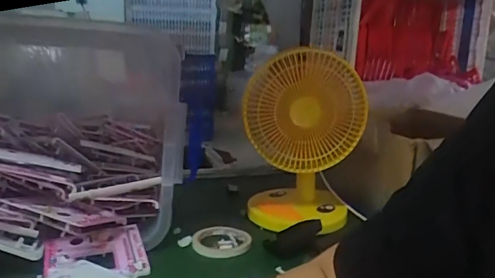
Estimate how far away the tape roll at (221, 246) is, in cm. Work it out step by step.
Edges: (191, 241), (251, 241)
Actual size ~ 10.3 cm
Size in pixels = 251 - 191 = 60 px
Focal length ~ 450 px
Distance = focal length * actual size / size in pixels = 450 * 10.3 / 60 = 77.2 cm
